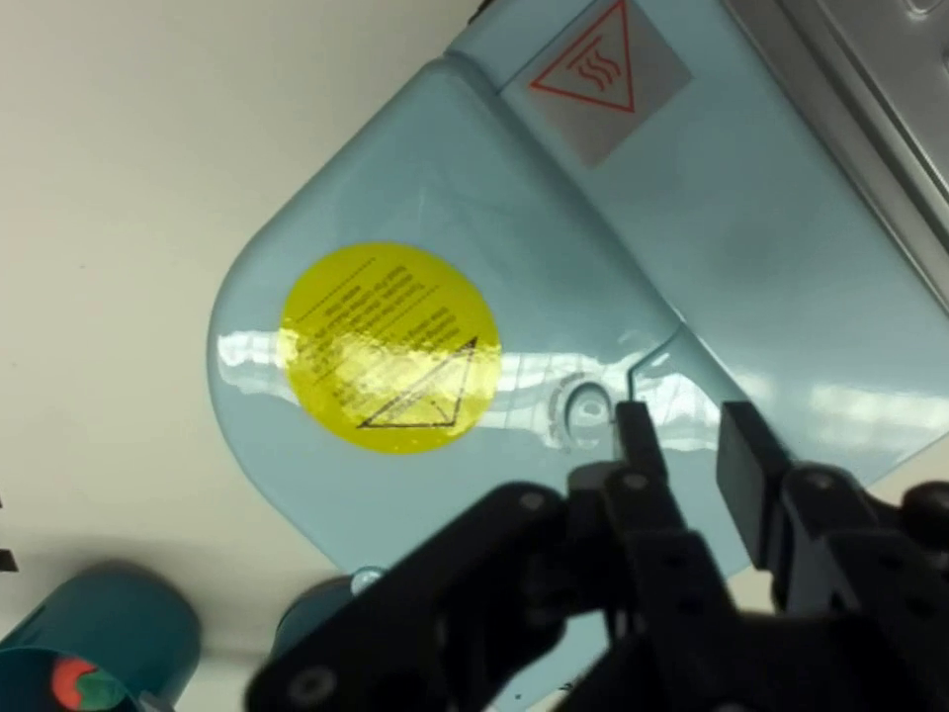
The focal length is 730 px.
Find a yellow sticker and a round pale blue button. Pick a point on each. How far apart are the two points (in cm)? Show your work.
Yellow sticker: pixel (390, 348), depth ~ 21.0 cm
Round pale blue button: pixel (588, 413), depth ~ 21.4 cm
Difference across the image ~ 6.1 cm
Depth difference = 21.4 - 21.0 = 0.4 cm
Distance = sqrt(difference across the image**2 + depth difference**2) = sqrt(6.1**2 + 0.4**2) = 6.1 cm
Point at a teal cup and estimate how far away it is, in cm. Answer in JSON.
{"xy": [101, 612], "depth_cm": 46.7}
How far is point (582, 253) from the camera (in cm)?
19.8
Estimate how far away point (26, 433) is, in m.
0.460
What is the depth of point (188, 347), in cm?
43.5
